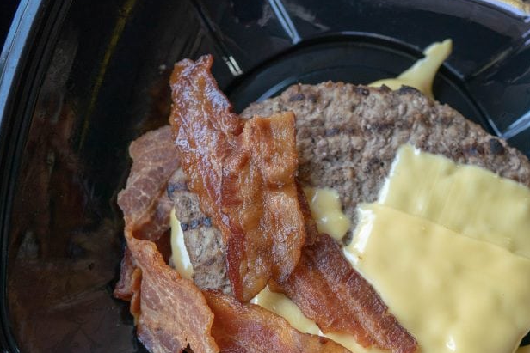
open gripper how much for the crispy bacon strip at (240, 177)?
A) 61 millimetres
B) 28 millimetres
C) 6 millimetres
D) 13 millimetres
B) 28 millimetres

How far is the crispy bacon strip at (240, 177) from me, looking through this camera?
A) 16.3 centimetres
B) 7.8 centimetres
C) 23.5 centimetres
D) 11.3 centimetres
C) 23.5 centimetres

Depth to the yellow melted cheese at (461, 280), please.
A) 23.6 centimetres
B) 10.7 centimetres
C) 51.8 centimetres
A) 23.6 centimetres

